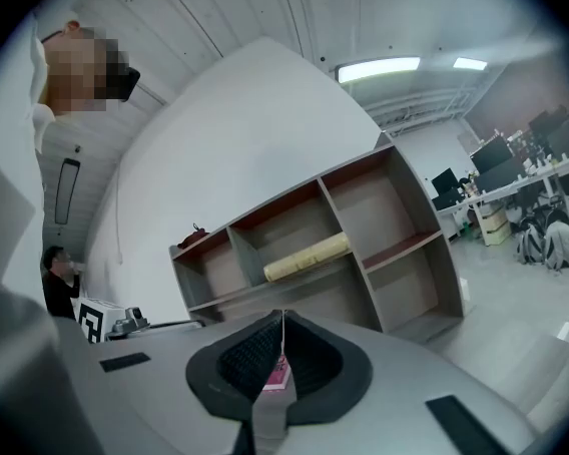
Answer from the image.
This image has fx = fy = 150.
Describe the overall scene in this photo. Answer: This is a tilted, wide-angle view of an indoor workspace, with a gripper's dark jaws over a pale surface in the foreground. A mostly empty shelving unit stands in front of a white wall, and desks with monitors are on the right. Two people are partly visible on the left, under a ceiling with long light fixtures.
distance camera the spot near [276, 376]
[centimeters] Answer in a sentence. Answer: The distance from the camera to the spot near [276, 376] is 37.0 cm.
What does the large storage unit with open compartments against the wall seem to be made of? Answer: Wood or wood-like board
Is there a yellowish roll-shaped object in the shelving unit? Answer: Yes, a pale yellow roll-shaped object is lying in the shelving unit.
